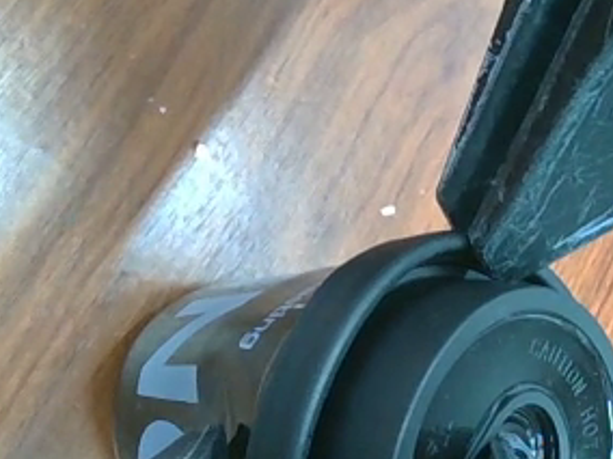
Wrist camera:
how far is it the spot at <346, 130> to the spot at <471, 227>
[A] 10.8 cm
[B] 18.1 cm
A

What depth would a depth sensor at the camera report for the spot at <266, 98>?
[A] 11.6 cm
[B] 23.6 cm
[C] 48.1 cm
B

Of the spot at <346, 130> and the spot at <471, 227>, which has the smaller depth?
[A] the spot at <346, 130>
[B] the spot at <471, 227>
B

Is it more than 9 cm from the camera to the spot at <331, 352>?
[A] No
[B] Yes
B

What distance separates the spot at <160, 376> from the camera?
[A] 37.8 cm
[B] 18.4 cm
B

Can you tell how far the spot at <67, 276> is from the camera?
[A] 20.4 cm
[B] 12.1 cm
A

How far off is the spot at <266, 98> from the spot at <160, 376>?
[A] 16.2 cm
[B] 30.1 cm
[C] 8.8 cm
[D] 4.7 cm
C

